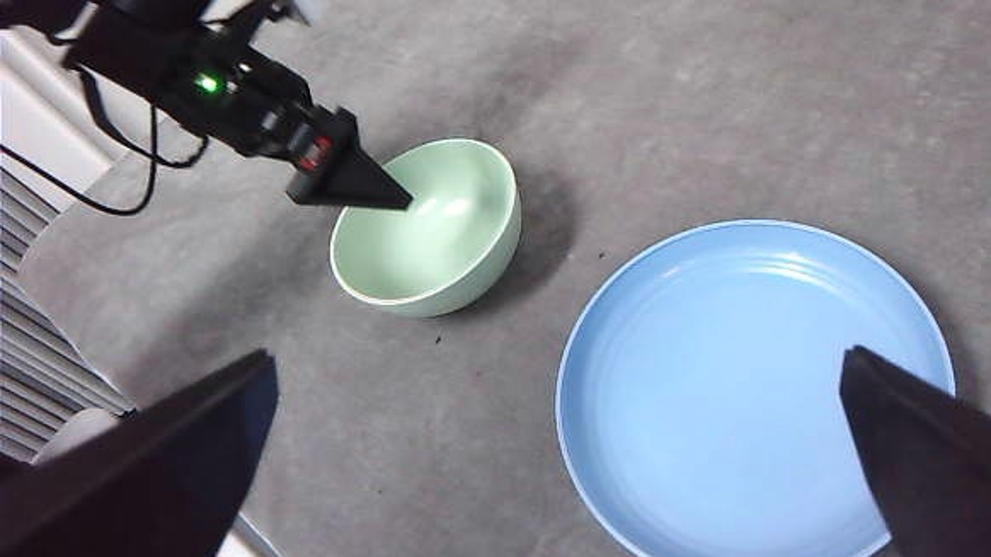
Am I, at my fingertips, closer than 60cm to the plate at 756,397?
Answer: Yes.
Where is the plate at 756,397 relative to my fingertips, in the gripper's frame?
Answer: Right: 10.5cm, then down: 17.9cm, then forward: 23.5cm.
